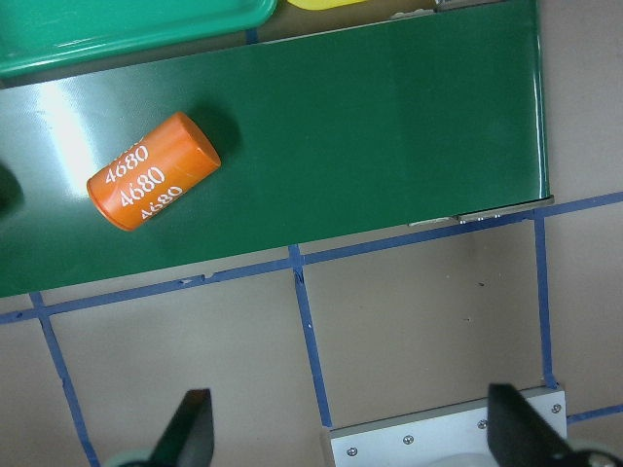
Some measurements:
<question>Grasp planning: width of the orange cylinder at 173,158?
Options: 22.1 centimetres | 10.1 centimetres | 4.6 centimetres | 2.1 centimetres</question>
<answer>4.6 centimetres</answer>
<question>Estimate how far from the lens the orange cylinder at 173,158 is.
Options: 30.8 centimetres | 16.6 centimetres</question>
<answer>30.8 centimetres</answer>
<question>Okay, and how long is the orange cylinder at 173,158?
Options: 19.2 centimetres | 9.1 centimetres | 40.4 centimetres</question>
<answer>9.1 centimetres</answer>
